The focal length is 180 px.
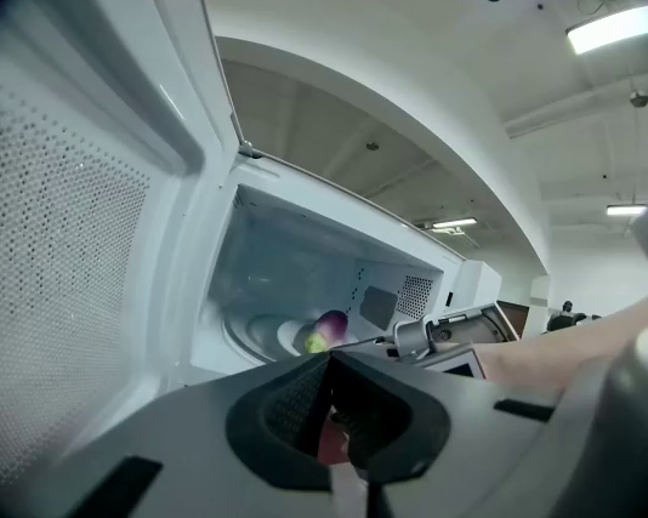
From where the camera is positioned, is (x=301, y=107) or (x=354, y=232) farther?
(x=301, y=107)

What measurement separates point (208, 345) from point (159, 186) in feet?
0.586

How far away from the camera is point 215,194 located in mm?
119

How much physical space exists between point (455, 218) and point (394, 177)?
1.817 metres

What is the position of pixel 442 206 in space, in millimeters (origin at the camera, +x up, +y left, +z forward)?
(1170, -2638, 3596)

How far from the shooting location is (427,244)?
0.718 feet

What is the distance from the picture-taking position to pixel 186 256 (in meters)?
0.107

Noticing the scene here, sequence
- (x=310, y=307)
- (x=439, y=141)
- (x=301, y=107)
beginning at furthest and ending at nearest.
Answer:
1. (x=301, y=107)
2. (x=439, y=141)
3. (x=310, y=307)

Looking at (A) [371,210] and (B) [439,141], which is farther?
(B) [439,141]

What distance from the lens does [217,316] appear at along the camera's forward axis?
24.9 cm

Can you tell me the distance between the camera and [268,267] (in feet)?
1.358

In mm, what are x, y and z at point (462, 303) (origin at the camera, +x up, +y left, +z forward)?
(-67, -208, 232)

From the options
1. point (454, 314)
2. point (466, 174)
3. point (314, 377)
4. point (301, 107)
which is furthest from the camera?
point (301, 107)

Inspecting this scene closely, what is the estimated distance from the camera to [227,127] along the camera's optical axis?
0.313ft

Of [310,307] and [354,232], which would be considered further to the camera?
[310,307]

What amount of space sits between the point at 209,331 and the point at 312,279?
0.280m

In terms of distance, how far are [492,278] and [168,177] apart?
39.5cm

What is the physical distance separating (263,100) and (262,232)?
10.457ft

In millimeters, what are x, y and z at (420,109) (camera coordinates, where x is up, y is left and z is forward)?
(1146, -735, 1075)

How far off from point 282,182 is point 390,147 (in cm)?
316.9

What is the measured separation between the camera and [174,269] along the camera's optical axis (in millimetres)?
97

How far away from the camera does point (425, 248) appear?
0.715ft

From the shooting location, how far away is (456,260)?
0.800 ft
